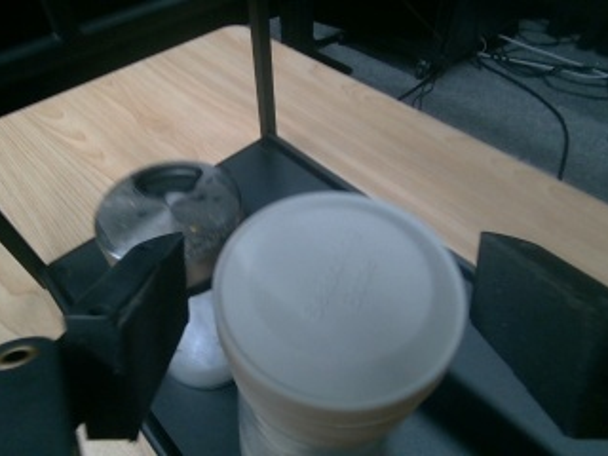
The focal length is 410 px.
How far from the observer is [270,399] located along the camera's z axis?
0.249ft

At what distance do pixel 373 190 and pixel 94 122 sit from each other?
0.25 meters

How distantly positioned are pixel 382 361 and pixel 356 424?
0.041ft

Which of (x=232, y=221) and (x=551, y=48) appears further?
(x=551, y=48)

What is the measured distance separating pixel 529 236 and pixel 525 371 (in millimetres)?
227

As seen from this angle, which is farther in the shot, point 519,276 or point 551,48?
point 551,48

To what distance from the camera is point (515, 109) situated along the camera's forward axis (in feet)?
5.26

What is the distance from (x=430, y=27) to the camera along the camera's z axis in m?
1.49

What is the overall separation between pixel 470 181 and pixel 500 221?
0.04m

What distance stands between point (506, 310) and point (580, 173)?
155.6 centimetres

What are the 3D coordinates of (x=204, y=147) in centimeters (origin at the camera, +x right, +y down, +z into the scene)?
(-8.2, -6.6, 33.6)

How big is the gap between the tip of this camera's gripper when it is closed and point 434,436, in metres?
0.13

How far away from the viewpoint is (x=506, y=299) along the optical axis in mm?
87

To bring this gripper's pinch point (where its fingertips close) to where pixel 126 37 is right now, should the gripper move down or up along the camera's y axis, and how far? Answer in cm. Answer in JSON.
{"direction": "up", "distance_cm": 10.0}

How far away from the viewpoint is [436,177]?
0.32m

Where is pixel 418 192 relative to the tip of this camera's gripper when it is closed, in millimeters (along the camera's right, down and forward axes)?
(79, -32, 193)

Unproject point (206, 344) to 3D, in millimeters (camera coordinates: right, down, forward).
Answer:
(-40, 48, 169)

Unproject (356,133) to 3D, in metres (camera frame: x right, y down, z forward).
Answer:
(0.044, -0.080, 0.352)

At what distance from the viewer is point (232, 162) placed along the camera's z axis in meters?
0.31

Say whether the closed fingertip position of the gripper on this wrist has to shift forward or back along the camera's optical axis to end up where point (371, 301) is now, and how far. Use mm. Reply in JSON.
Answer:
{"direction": "back", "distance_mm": 30}

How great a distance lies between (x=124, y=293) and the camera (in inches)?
2.73

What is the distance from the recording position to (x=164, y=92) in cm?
39.0

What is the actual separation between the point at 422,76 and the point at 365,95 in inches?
56.94

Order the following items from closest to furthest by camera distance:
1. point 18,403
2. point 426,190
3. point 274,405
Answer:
point 18,403
point 274,405
point 426,190

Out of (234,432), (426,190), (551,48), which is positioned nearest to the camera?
(234,432)

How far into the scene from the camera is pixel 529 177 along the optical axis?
32.0 centimetres

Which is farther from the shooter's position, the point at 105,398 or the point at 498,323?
the point at 498,323
